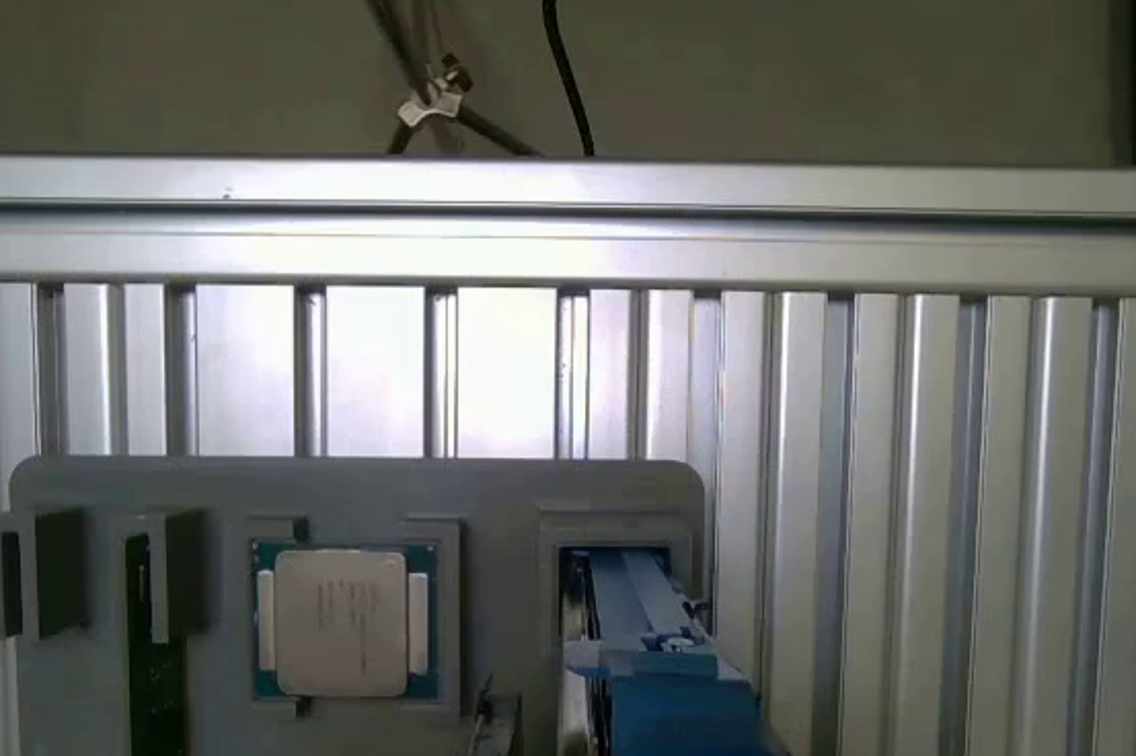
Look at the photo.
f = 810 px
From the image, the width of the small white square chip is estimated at 0.036 m.
